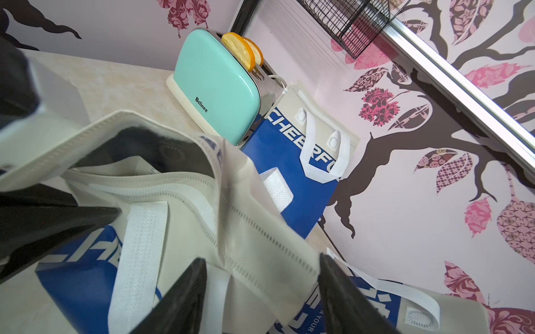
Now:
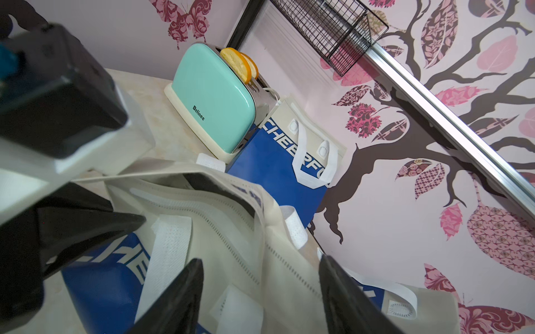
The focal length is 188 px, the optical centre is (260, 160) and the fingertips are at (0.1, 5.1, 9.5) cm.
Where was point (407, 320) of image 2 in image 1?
[428, 331]
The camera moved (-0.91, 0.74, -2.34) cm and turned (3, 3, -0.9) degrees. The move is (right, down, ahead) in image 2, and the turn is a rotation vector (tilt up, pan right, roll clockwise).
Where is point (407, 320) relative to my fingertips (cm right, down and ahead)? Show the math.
In image 1: (428, 331)
Lens distortion: small
With the camera's turn undone = (428, 331) rotated by (-3, -3, 0.9) degrees = (416, 344)
Disparity in y = 344 − 320 = 24 px
Pixels from centre = 344 − 160 = 184 px
Depth = (focal length × move down − pixels from centre × move ahead) / disparity = (188 × 0.74 − 184 × (-2.34)) / 24 = (139.12 − (-430.56)) / 24 = 569.68 / 24 = 23.7 cm
Right of the camera ≈ 18.6 cm
Down from the camera ≈ 18.8 cm
From the fingertips = (right, down, depth) − fingertips = (18.6, 18.8, 23.7) − (0.1, 5.1, 9.5) = (18.5, 13.7, 14.2) cm
Would the fingertips close on that exact spot? no
